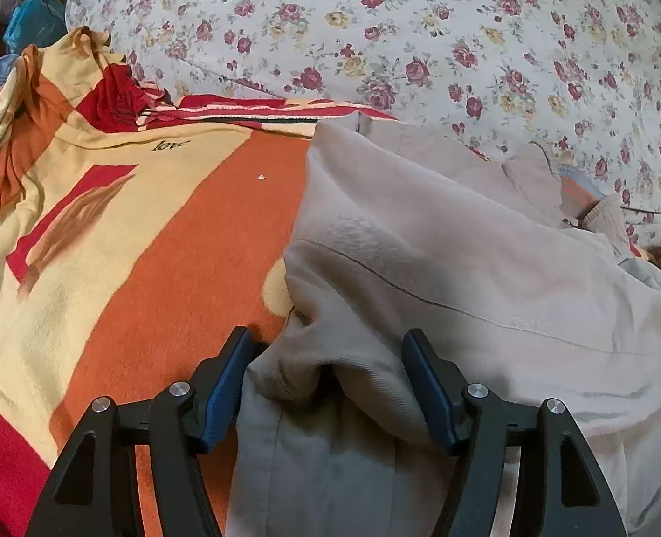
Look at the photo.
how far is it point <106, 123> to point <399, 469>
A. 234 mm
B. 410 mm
B
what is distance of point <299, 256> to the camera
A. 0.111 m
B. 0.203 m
A
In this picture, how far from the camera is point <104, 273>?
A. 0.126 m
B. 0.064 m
A
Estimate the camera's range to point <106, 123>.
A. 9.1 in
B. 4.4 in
A
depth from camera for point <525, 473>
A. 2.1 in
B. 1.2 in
A
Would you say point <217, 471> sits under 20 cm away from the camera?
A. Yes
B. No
A
